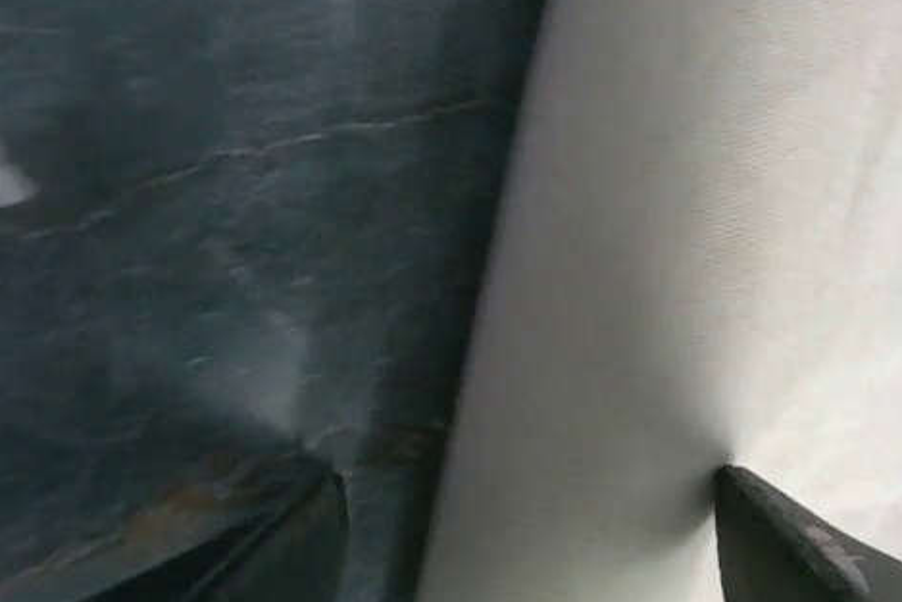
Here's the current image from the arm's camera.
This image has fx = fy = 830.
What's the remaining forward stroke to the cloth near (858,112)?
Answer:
4.3 cm
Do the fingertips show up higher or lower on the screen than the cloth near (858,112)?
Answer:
lower
